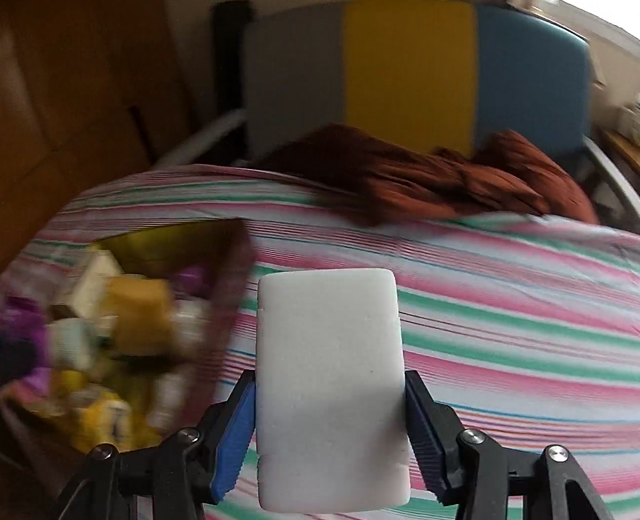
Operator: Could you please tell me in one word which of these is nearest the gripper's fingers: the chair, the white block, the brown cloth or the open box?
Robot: Block
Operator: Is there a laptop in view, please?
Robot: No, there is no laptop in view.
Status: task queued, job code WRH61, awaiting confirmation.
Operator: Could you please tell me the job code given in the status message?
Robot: The job code is WRH61.
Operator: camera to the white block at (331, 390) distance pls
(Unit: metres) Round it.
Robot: 0.10 m
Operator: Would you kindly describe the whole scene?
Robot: A black gripper with blue pads is holding a plain white rectangular block above a surface covered in striped fabric. To the left is an open box filled with blurry, colourful items, and a crumpled reddish-brown cloth lies towards the back. Behind it is a backrest with grey, yellow and blue panels.
